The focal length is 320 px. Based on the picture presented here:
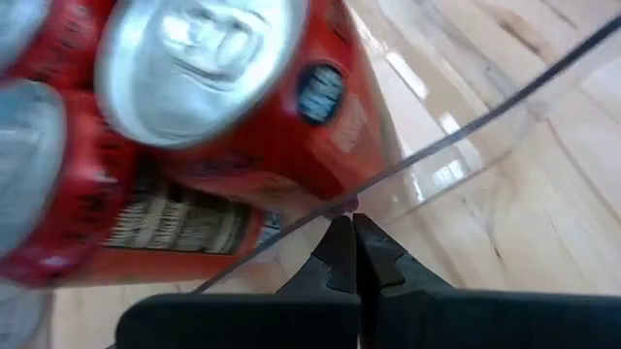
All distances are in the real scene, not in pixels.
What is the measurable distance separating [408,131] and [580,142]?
0.079m

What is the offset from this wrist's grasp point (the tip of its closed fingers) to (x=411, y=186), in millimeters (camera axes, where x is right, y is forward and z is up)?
(41, 61, 13)

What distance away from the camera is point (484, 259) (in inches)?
5.83

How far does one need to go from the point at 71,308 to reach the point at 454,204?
286 millimetres

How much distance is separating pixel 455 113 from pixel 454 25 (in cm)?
5.6

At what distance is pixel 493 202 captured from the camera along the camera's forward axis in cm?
15.3

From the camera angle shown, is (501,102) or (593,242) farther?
(501,102)

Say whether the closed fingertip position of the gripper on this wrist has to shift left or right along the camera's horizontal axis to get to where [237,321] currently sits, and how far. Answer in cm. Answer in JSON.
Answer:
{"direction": "left", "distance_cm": 1.9}

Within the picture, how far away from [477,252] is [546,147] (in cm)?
6.0

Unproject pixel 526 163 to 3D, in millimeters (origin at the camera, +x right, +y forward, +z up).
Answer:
(102, 152, 6)

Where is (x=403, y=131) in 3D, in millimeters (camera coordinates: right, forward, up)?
(50, 179, 25)

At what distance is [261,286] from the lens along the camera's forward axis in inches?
7.38

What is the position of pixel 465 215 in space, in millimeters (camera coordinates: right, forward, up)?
(74, 156, -20)

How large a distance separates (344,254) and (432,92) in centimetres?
13.6

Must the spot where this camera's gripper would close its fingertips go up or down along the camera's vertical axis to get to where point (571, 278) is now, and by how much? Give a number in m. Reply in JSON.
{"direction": "down", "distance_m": 0.026}

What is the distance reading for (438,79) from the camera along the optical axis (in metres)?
0.179

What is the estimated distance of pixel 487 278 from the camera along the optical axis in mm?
146

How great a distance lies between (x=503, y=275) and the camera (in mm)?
144

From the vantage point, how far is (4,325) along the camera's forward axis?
0.260 meters

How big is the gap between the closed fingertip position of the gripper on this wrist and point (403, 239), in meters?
0.067

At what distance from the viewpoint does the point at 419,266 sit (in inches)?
2.72

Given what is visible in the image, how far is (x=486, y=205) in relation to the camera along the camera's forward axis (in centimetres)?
15.4

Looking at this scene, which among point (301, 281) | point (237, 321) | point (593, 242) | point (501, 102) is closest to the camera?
point (237, 321)

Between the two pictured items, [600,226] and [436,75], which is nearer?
[600,226]

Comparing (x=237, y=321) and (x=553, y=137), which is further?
(x=553, y=137)

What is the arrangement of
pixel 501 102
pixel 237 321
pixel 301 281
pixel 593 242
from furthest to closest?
pixel 501 102, pixel 593 242, pixel 301 281, pixel 237 321
